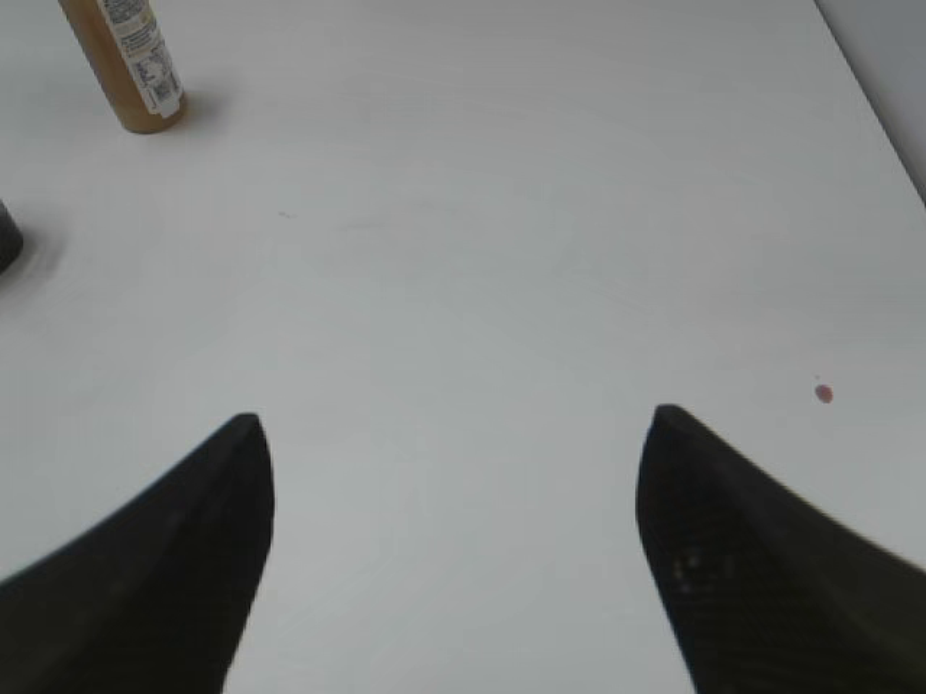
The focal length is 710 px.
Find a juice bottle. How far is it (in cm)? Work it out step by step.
Position in the image: (126, 65)
Edge pixels: (95, 73), (162, 39)
Span in the image = √((162 − 95)² + (73 − 39)²) = 75 px
Actual span ≈ 5.0 cm
Depth = focal length × actual span / span in the image = 710 × 5.0 / 75 = 47.3 cm
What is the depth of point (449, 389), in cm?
37.6
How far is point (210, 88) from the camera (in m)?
0.538
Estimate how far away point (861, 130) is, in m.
0.488
